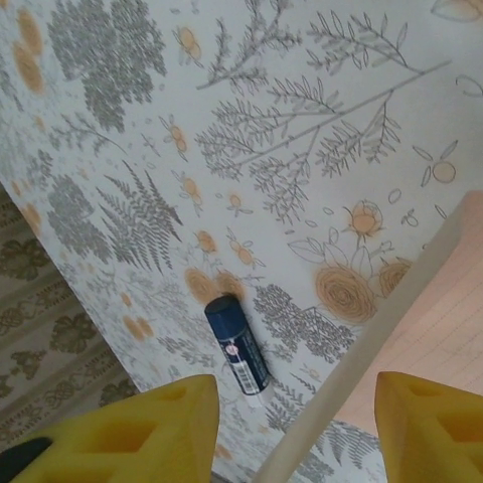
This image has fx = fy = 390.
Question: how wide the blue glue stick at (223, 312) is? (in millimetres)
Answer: 25

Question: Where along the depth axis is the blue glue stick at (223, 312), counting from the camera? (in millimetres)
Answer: 293

